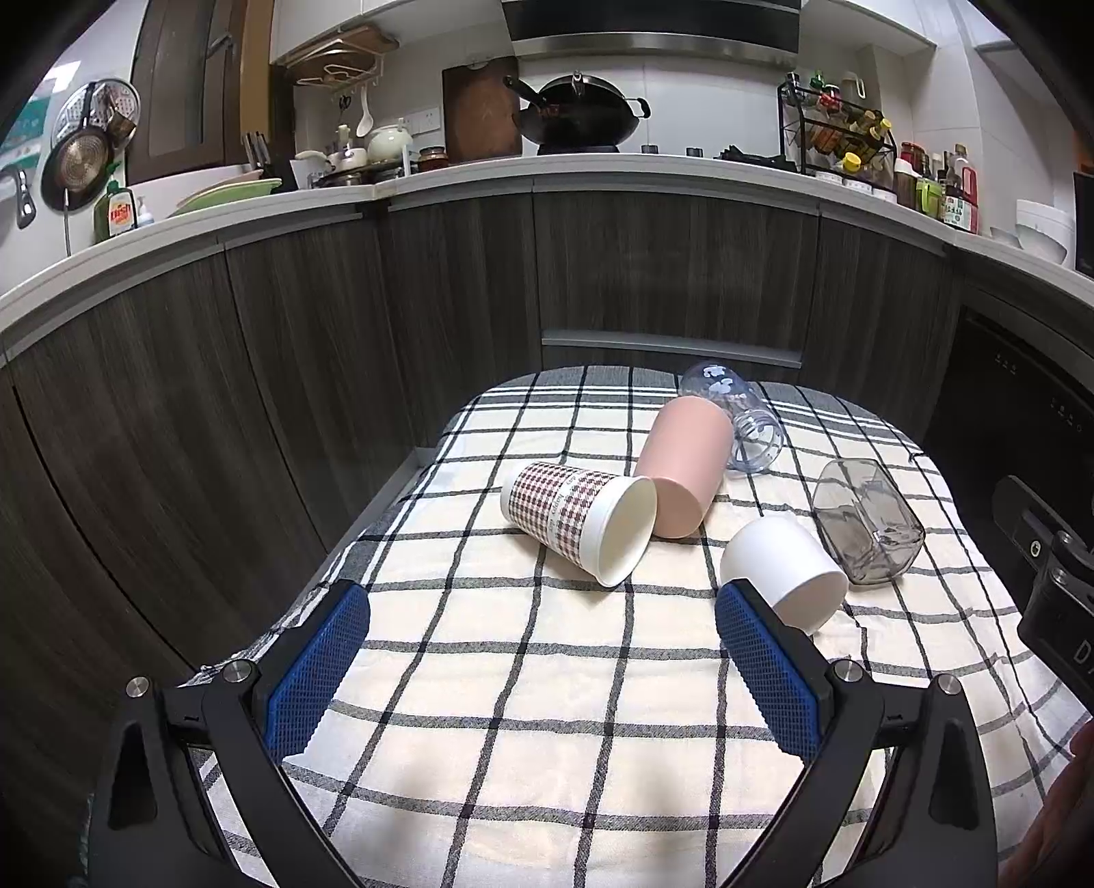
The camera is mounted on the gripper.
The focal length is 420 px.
1. depth check: the checked paper cup at pixel (576,520) vs the checked cloth, which is farther
I think the checked paper cup.
2. Is the pink cup at pixel (684,464) or is the white cup at pixel (783,573) the farther one from the camera?
Farther: the pink cup
3. Need the checked paper cup at pixel (576,520)'s length.
10.2 centimeters, roughly.
4. For a two-finger grasp, how wide is the checked paper cup at pixel (576,520)?
6.1 centimeters
